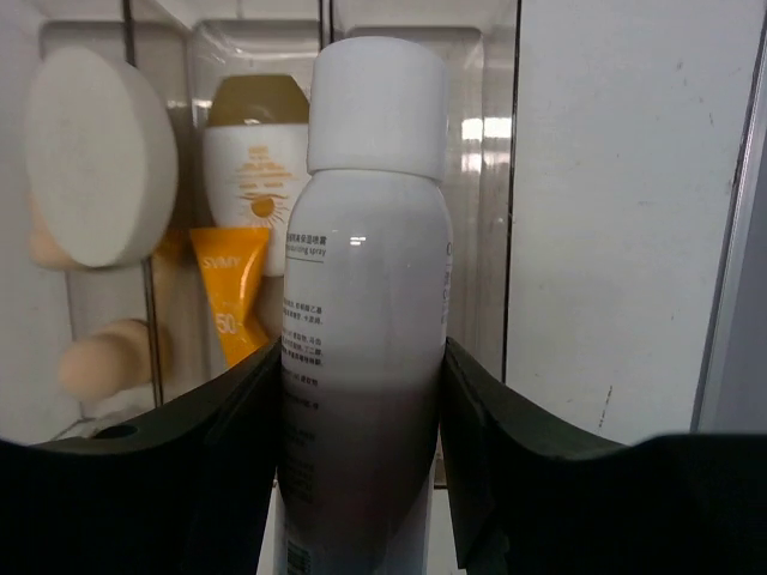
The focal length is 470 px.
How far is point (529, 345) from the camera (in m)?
0.275
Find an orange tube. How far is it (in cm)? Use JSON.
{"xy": [230, 252], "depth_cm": 23.3}
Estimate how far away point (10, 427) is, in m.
0.281
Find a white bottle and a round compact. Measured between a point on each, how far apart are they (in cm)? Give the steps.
White bottle: pixel (368, 252), depth ≈ 10.6 cm
Round compact: pixel (102, 156), depth ≈ 18.4 cm
Offset in the image plane ≈ 11.7 cm
Depth offset = 18.4 - 10.6 = 7.8 cm
Total distance = √(offset in the image plane² + depth offset²) = √(11.7² + 7.8²) = 14.1 cm
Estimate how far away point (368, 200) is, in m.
0.106
